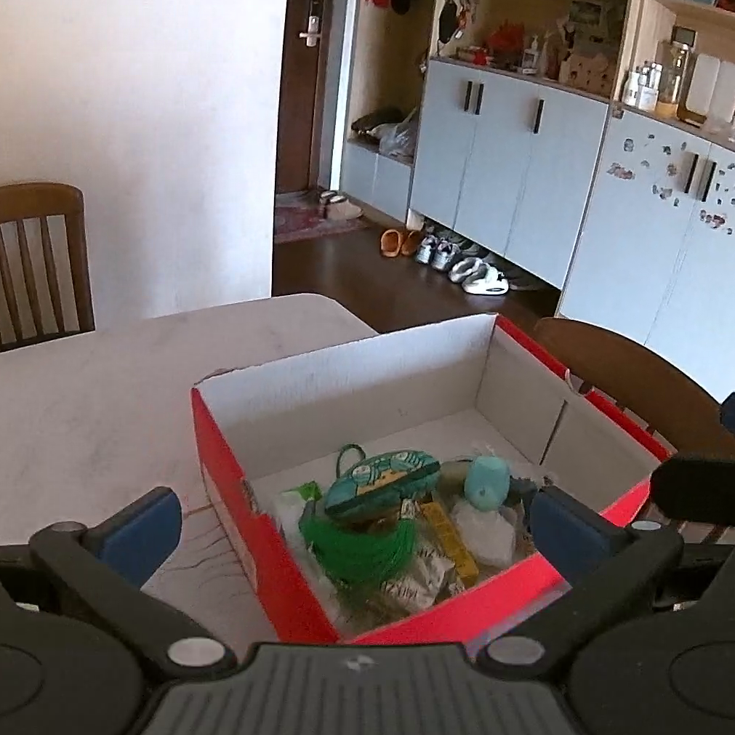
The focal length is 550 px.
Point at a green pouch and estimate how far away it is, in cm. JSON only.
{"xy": [364, 492], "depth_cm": 34.1}
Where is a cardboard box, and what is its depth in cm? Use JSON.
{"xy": [465, 384], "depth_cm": 52.3}
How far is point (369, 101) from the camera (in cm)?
299.2
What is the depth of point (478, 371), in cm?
52.3
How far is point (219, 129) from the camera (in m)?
1.218
